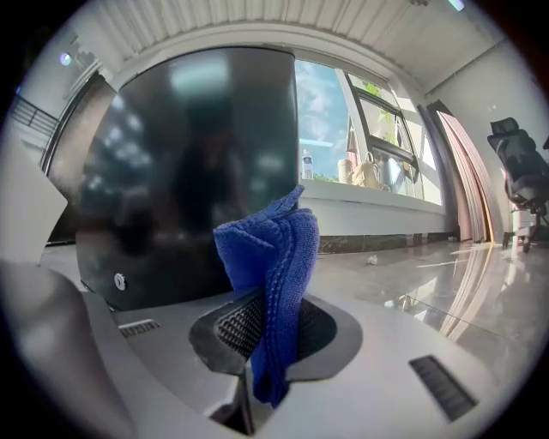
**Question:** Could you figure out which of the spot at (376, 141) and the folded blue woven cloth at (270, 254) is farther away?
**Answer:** The spot at (376, 141).

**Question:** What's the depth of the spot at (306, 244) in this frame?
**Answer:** 3.0 in.

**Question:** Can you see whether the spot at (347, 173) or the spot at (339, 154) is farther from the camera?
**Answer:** The spot at (339, 154).

